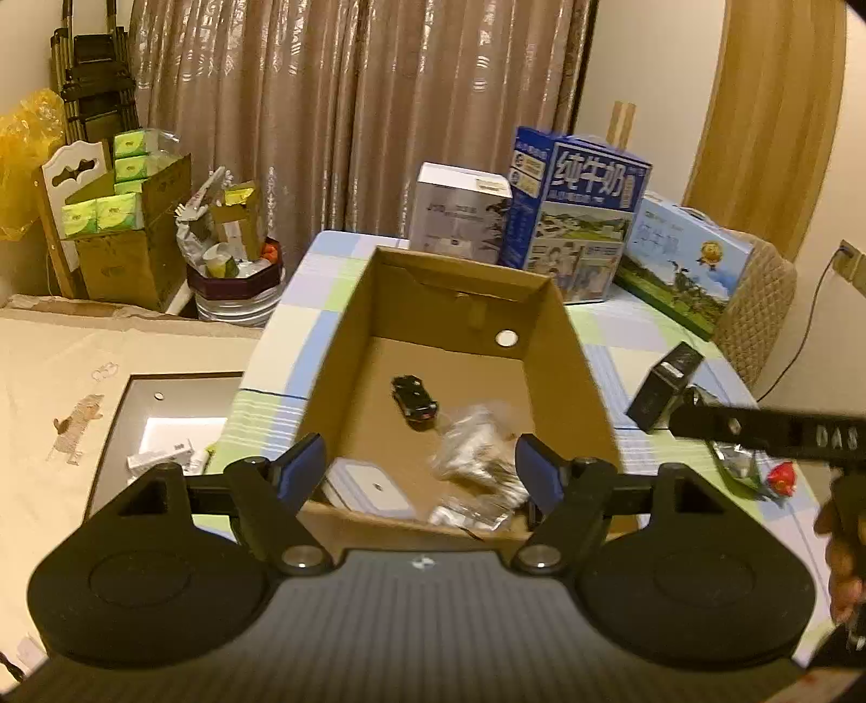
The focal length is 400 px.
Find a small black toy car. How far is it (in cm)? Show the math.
Position in the image: (414, 403)
Edge pixels: (400, 376), (431, 429)
Size in the image = √((431 - 400)² + (429 - 376)²) = 61 px
Actual size ≈ 6.8 cm
Depth = focal length · actual size / size in the image = 400 · 6.8 / 61 = 44.6 cm
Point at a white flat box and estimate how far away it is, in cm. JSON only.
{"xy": [368, 487], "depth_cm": 29.6}
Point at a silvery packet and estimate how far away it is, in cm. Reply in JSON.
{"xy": [471, 514], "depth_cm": 32.4}
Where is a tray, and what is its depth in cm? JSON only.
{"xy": [163, 428], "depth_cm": 64.2}
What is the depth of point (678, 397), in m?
0.465
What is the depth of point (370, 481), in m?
0.304
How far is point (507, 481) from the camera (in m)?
0.331
